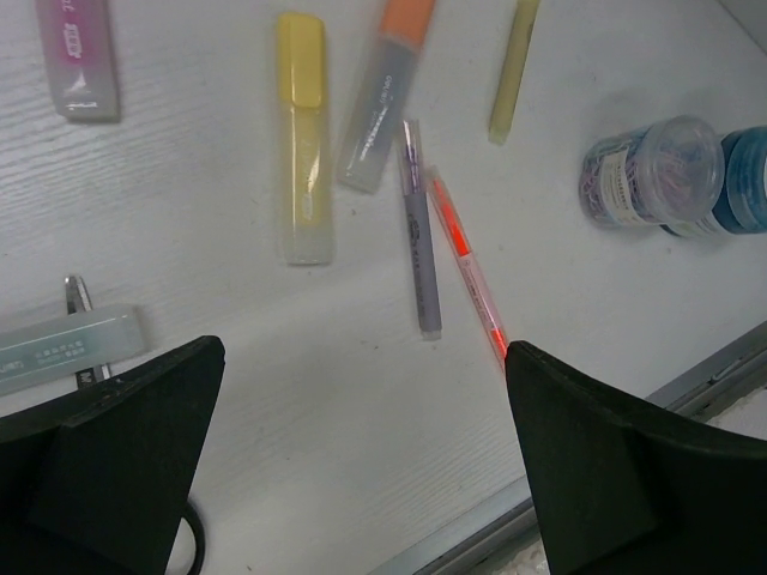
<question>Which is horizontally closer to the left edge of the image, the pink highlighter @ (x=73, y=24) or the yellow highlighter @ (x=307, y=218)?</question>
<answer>the pink highlighter</answer>
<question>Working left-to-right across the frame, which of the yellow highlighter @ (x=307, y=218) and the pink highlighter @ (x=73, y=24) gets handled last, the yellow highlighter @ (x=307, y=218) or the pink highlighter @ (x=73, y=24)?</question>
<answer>the yellow highlighter</answer>
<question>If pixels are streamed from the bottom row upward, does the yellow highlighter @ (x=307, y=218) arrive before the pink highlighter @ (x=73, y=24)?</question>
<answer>yes</answer>
